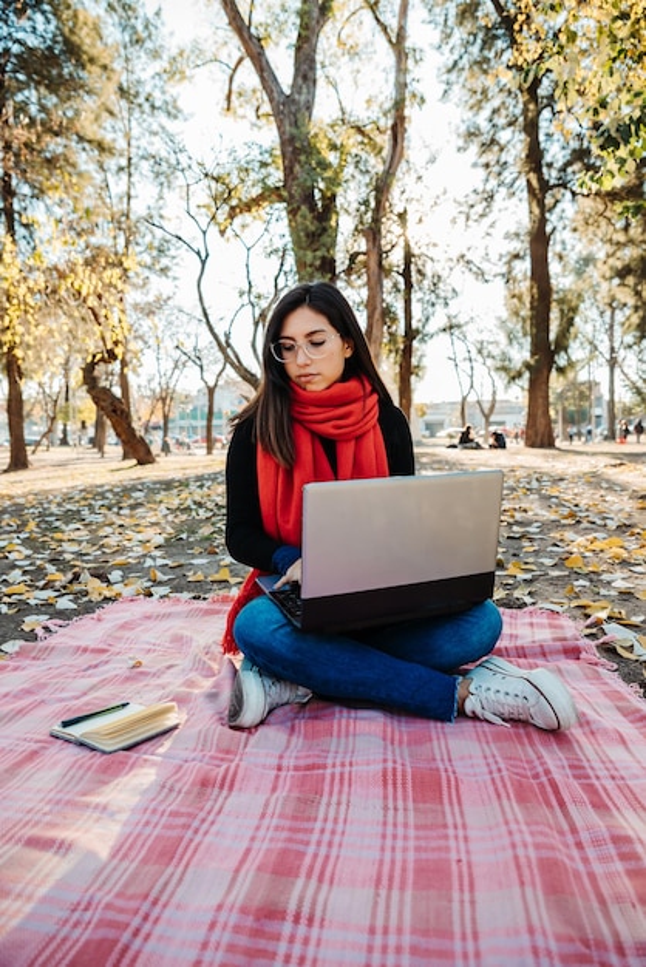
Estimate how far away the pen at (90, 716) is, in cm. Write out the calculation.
Edges: (59, 726), (130, 703)
Actual size parallel to the image plane ≈ 23.3 cm
Size in pixels = √((130 − 59)² + (726 − 703)²) = 75 px
Focal length ≈ 630 px
Distance = focal length × actual size / size in pixels = 630 × 23.3 / 75 = 195.7 cm
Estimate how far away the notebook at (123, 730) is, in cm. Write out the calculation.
Edges: (55, 738), (175, 703)
Actual size parallel to the image plane ≈ 38.0 cm
Size in pixels = √((175 − 55)² + (738 − 703)²) = 125 px
Distance = focal length × actual size / size in pixels = 630 × 38.0 / 125 = 191.5 cm
